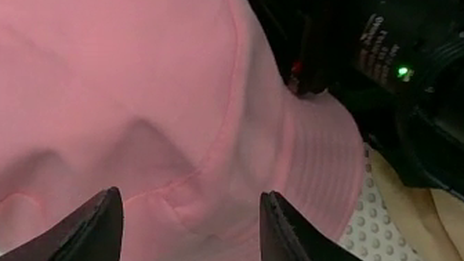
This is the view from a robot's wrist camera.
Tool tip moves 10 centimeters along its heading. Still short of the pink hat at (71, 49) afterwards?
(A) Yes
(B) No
(B) No
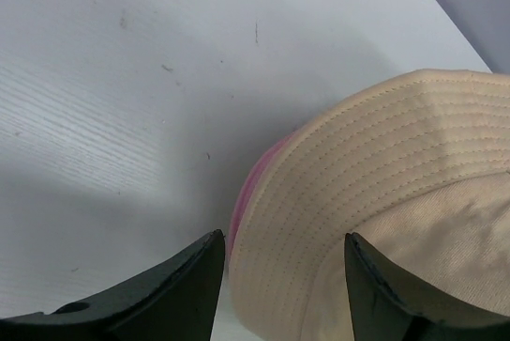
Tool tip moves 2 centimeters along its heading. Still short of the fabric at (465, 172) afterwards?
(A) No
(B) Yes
(B) Yes
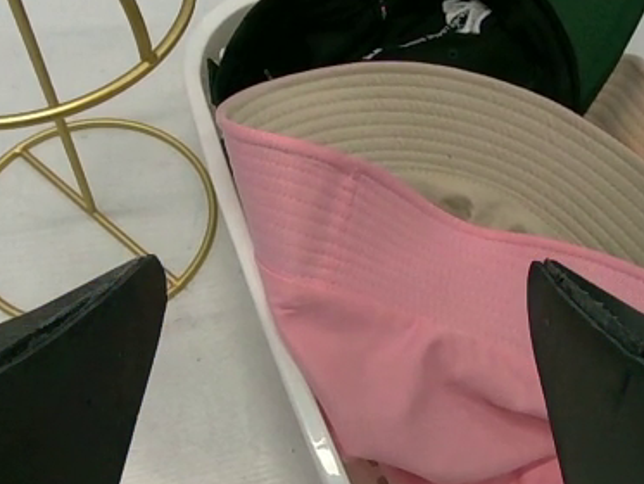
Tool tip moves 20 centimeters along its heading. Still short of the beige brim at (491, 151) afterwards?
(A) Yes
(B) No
(B) No
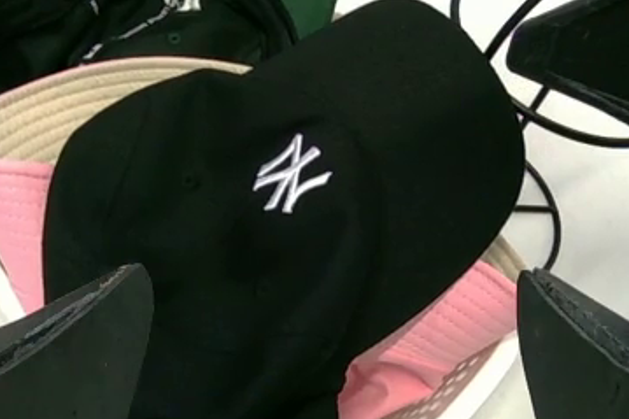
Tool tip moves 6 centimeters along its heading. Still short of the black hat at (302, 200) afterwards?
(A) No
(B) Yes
(B) Yes
